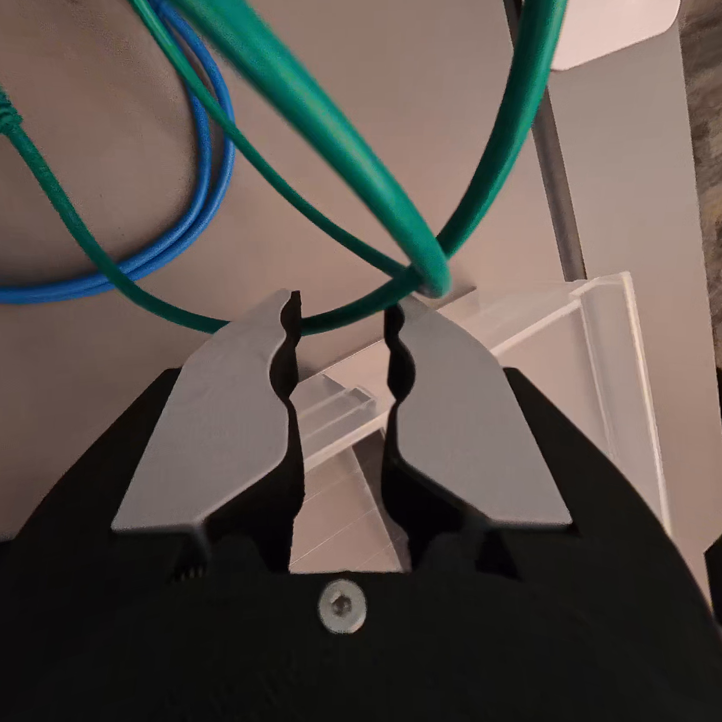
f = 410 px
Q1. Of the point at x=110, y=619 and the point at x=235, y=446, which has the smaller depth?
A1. The point at x=110, y=619.

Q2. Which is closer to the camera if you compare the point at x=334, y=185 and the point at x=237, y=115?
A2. The point at x=237, y=115.

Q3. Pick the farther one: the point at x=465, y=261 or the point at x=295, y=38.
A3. The point at x=465, y=261.

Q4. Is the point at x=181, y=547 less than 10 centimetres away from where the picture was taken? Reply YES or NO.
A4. YES.

